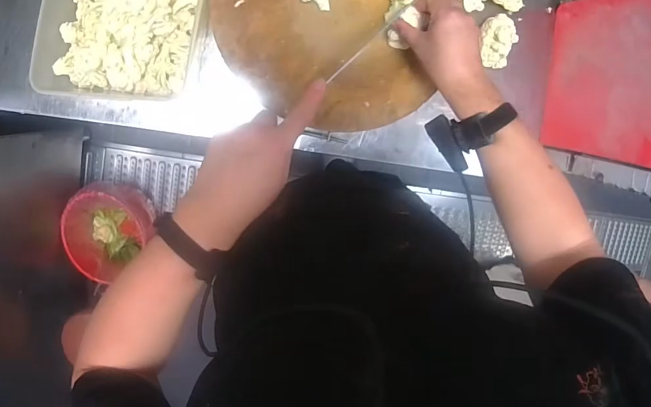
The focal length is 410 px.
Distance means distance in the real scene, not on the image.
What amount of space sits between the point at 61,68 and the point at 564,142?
0.838 meters

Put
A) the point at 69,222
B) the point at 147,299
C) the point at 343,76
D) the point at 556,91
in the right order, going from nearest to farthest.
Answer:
the point at 147,299 < the point at 343,76 < the point at 556,91 < the point at 69,222

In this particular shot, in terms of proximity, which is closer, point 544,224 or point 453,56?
point 544,224

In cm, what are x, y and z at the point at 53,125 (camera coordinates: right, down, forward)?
(-69.5, -18.1, 84.4)

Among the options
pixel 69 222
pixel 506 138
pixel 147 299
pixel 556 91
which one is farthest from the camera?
pixel 69 222

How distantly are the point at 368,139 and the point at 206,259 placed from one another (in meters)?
0.368

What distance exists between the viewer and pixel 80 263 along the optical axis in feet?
3.511

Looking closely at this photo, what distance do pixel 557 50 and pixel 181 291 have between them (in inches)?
29.50

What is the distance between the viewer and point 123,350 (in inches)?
12.76

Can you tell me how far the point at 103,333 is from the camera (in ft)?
1.068

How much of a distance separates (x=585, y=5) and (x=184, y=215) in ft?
2.464

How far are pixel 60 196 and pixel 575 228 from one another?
1.254m

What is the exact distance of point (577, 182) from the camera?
67.17 inches

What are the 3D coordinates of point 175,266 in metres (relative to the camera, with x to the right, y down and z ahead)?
(-0.140, 0.061, 0.359)

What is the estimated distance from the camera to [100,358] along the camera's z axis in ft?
1.052

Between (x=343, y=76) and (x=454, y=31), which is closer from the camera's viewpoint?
(x=454, y=31)

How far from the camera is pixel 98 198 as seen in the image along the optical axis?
39.77 inches

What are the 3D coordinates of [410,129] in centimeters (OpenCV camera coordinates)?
(14.3, -12.3, 66.1)

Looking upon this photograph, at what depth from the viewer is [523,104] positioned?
0.679 metres

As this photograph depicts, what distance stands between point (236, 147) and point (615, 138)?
554 mm

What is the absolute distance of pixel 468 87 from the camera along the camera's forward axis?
40.9cm

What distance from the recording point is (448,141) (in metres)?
0.456

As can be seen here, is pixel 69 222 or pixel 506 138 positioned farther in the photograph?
pixel 69 222
